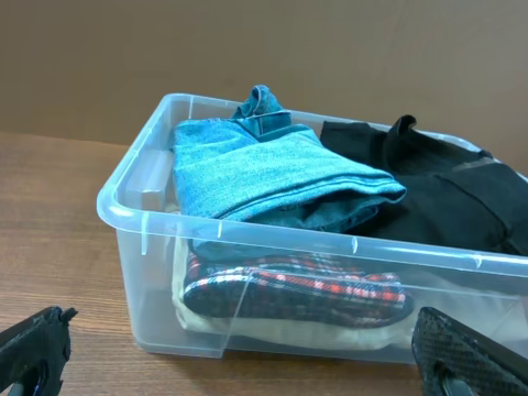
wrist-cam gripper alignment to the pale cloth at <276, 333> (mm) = right by 25, then down by 136
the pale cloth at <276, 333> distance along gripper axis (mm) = 125
